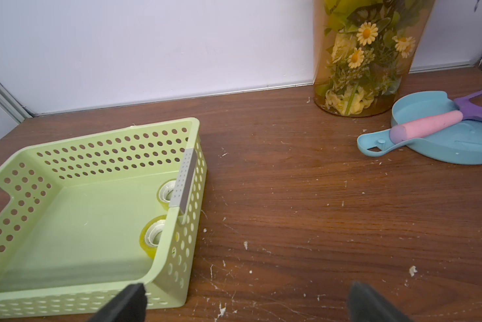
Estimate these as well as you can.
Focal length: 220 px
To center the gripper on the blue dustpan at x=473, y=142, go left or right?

The blue dustpan at x=473, y=142? right.

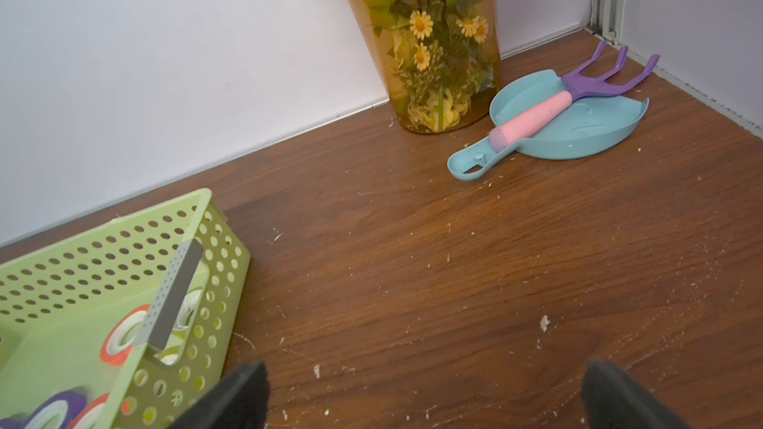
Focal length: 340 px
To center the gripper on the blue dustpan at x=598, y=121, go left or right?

The blue dustpan at x=598, y=121? right.

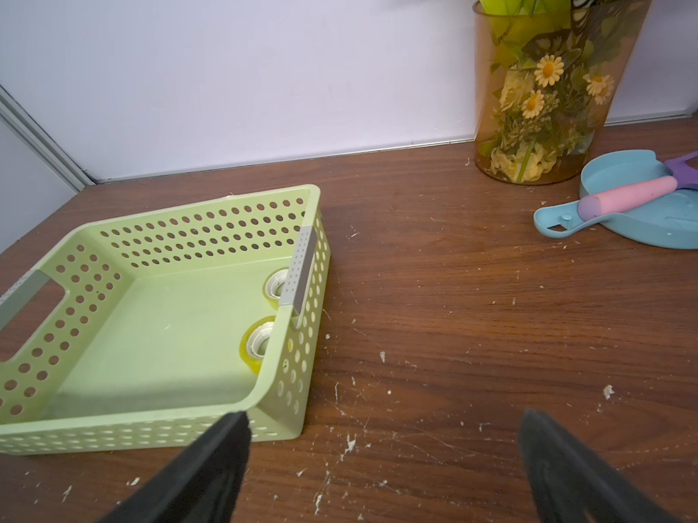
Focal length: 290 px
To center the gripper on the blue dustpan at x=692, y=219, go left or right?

The blue dustpan at x=692, y=219? right.

